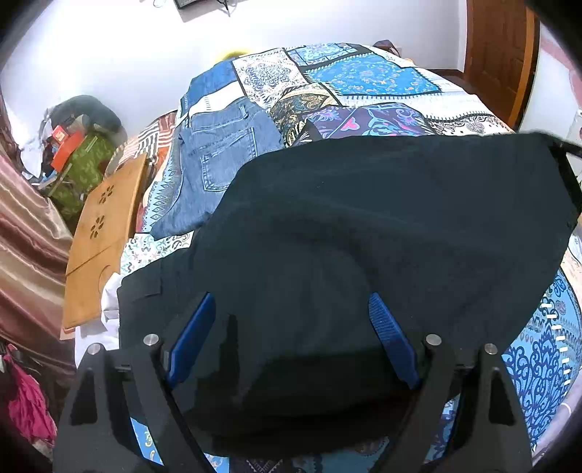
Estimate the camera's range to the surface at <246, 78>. Around 498 millimetres
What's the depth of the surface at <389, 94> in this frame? Around 349 millimetres
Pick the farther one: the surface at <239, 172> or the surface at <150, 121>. The surface at <150, 121>
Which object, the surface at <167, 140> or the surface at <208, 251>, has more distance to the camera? The surface at <167, 140>
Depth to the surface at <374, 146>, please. Around 188 millimetres
